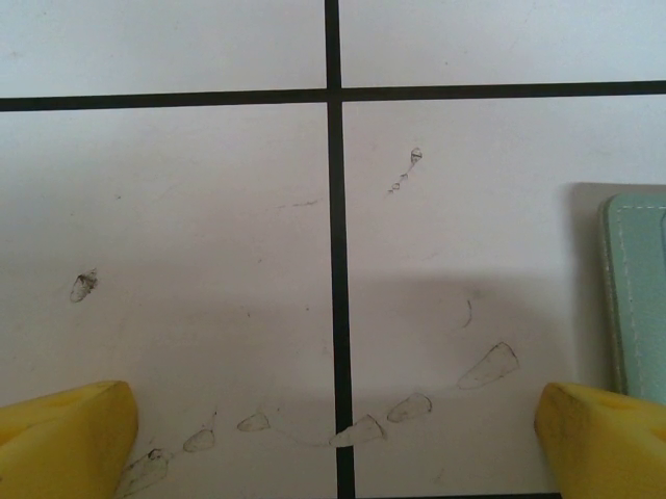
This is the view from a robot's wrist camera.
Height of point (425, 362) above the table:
0.0in.
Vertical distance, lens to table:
3.9in.
